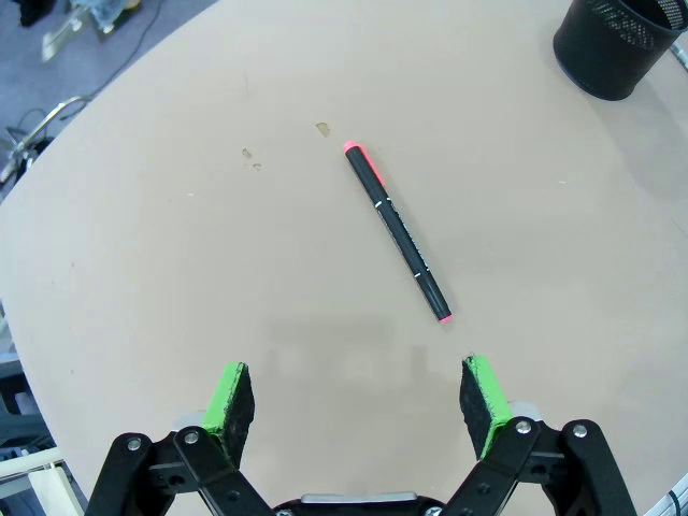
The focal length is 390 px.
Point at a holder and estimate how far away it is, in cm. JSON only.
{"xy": [622, 42], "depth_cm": 17.0}
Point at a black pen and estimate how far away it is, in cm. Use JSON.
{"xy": [399, 231], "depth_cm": 24.4}
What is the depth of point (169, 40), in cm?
30.0
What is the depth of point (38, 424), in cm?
77.6
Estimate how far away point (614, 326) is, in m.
0.222
